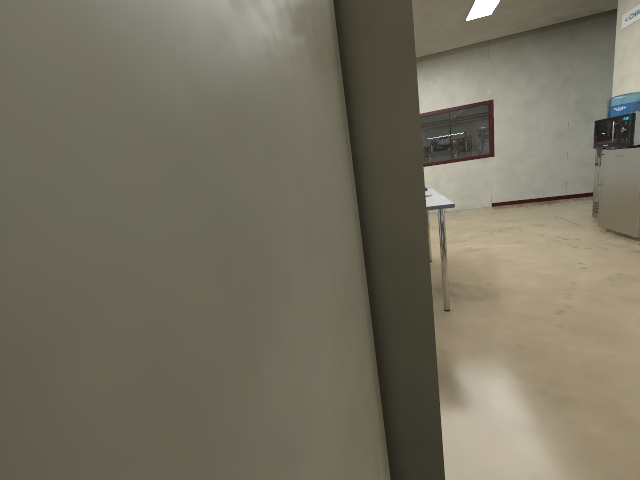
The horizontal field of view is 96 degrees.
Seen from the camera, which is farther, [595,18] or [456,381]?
[595,18]

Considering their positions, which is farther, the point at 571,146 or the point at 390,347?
the point at 571,146

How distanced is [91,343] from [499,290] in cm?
250.0

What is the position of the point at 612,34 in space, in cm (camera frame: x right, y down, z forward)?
(440.8, -309.7, 436.7)

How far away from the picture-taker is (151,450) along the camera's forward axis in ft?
0.279

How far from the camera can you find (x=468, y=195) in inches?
212.21

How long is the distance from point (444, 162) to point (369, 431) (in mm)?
5646

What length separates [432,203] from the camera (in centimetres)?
185.7

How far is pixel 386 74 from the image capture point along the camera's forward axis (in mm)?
477

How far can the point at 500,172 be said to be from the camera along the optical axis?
5.171 m

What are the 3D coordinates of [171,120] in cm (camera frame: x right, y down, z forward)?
(-5.3, -4.3, 10.4)

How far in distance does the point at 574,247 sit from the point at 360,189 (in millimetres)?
3223

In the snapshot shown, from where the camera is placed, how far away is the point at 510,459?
964mm

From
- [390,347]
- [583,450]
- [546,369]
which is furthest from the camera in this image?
[546,369]

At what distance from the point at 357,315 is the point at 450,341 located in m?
1.441

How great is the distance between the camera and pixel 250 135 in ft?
0.526

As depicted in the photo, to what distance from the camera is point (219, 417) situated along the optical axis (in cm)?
11.5

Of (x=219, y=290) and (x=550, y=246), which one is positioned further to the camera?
(x=550, y=246)

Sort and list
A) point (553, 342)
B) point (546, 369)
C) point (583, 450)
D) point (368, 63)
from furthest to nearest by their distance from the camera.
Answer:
1. point (553, 342)
2. point (546, 369)
3. point (583, 450)
4. point (368, 63)

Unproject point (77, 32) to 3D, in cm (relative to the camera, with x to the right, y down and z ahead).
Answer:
(-6.3, -5.4, 7.5)

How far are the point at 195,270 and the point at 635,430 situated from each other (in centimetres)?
157.5

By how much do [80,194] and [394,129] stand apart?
0.495 m

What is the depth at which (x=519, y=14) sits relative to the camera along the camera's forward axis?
3.997 meters
